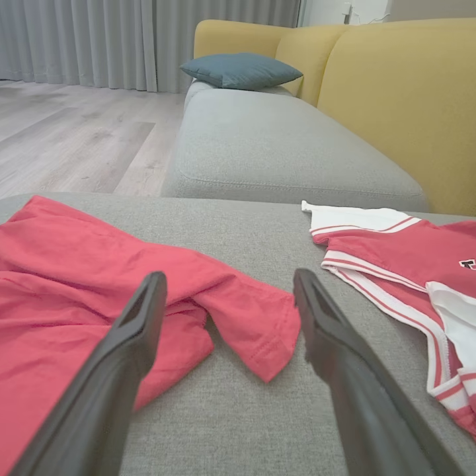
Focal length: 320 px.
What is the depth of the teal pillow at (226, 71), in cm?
168.9
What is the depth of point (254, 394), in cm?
20.6
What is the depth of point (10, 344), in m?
0.203
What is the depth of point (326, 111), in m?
1.393
